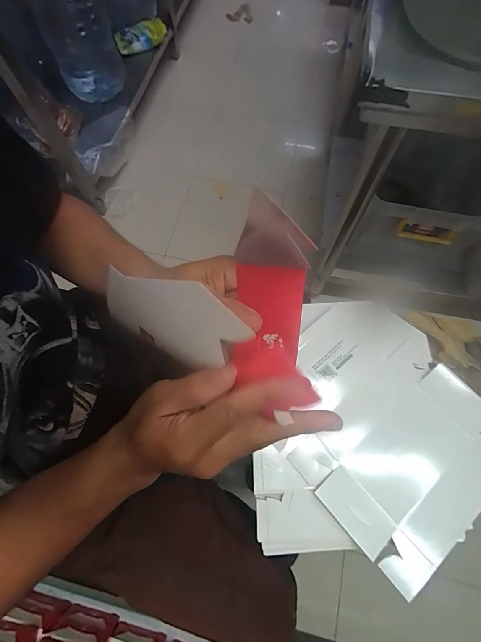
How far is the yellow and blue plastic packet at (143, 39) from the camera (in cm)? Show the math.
Edge pixels: (117, 48), (166, 26)
Physical size ≈ 22.8 cm
Size in the image = √((166 − 117)² + (48 − 26)²) = 54 px
Focal length ≈ 310 px
Depth = focal length × physical size ÷ size in the image = 310 × 22.8 ÷ 54 = 130.9 cm
